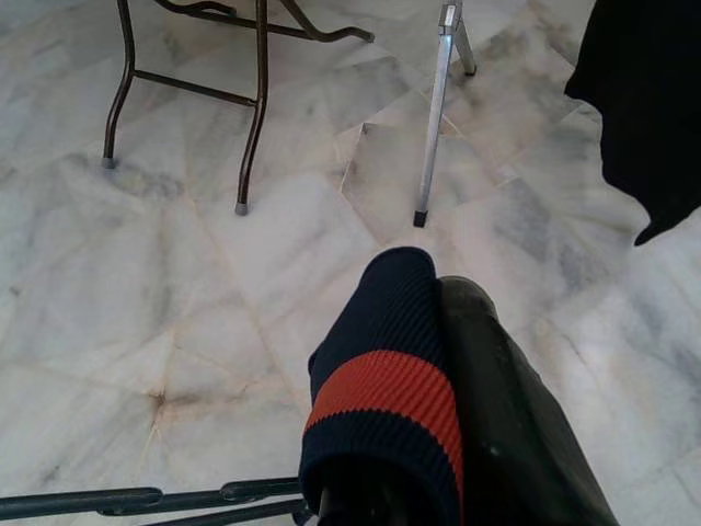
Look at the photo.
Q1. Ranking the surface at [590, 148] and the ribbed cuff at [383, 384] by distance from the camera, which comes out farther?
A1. The surface at [590, 148]

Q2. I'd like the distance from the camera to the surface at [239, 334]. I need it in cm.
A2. 82.7 centimeters

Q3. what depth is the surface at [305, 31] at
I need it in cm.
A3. 92.3 centimeters

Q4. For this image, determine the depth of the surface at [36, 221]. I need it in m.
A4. 1.030 meters

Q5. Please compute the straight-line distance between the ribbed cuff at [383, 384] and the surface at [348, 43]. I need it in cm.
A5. 124.1 centimeters

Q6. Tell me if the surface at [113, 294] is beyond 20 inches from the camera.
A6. Yes

